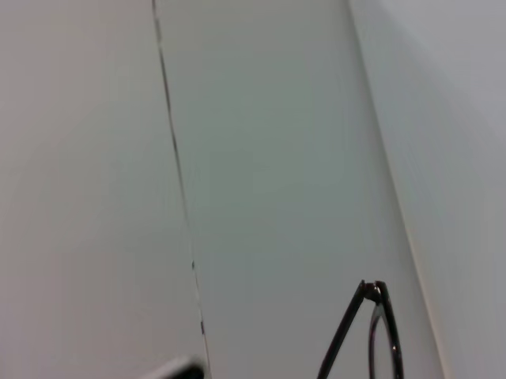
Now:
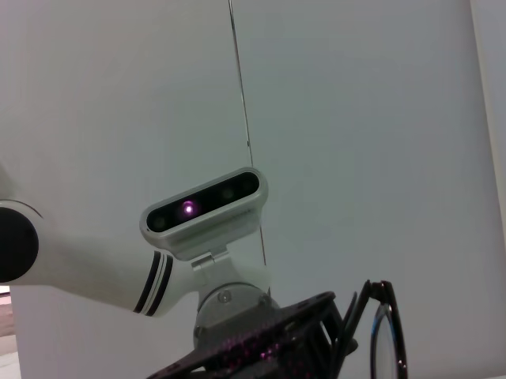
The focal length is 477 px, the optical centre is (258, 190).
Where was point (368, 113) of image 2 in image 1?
[309, 250]
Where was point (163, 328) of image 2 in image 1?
out of view
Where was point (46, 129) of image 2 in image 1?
[0, 281]
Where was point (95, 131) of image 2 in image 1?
[49, 281]
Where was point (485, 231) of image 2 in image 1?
[428, 356]
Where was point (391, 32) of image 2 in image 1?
[323, 180]
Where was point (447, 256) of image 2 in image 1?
out of view
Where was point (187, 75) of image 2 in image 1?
[141, 223]
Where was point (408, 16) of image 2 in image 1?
[336, 166]
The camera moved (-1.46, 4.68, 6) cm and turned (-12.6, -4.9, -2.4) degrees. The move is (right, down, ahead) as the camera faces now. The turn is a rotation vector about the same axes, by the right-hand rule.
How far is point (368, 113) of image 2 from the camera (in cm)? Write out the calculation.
Same point in image 1: (309, 250)
Lens distortion: small
With the camera's turn undone = (309, 250) rotated by (12.6, 4.9, 2.4) degrees = (350, 148)
Parallax in y = 148 − 113 = 35 px
Pixels from centre = 148 − 190 = -42 px
Depth = (focal length × move down − pixels from centre × move ahead) ÷ parallax = (477 × 4.68 − (-42) × 6) ÷ 35 = (2232.36 − (-252)) ÷ 35 = 2484.36 ÷ 35 = 71.0 cm
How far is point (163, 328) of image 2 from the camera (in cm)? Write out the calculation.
Same point in image 1: out of view, so can't triangulate
Depth ≈ 77.3 cm
